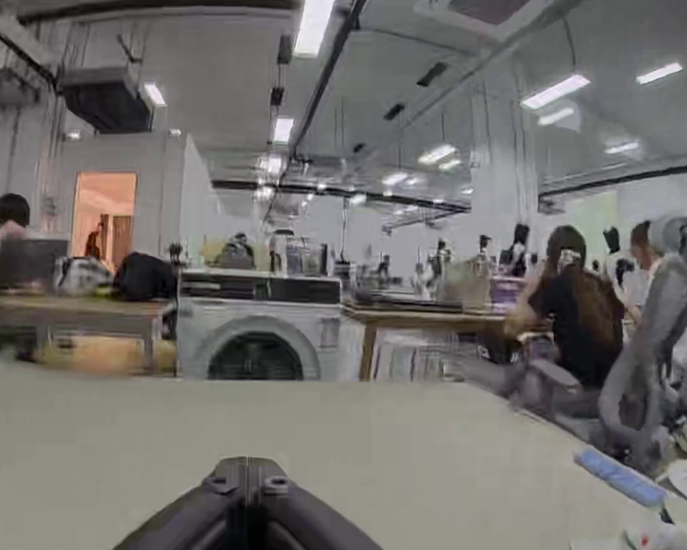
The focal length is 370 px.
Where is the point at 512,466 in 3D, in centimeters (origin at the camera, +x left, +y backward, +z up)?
(-32.4, -58.7, -32.9)

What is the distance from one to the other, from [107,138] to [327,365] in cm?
608.7

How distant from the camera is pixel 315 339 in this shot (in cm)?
132.7

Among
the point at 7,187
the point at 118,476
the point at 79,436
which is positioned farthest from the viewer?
the point at 7,187

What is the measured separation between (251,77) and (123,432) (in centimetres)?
825.0

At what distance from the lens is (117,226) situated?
18.141 feet

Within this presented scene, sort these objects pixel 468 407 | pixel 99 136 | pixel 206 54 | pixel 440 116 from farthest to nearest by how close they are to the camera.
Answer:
pixel 440 116
pixel 206 54
pixel 99 136
pixel 468 407

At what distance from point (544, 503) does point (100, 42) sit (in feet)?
26.01

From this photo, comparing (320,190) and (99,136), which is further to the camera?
(320,190)

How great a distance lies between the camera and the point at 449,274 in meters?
1.64

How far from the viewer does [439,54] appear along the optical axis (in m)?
6.47

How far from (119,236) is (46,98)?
2.77 metres

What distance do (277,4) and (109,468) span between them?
427.0 centimetres

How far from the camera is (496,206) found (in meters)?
6.19

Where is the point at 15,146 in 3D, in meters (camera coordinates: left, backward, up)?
(5.023, -4.086, 2.236)

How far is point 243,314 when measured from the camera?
124.7 centimetres

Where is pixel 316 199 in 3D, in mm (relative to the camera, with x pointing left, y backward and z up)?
(573, -8397, 1704)

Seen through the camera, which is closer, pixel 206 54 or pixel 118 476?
pixel 118 476

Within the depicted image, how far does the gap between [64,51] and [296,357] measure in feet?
20.81

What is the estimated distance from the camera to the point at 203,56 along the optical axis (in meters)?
6.21

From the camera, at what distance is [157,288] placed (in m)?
1.15

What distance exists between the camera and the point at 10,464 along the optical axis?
32.6 centimetres
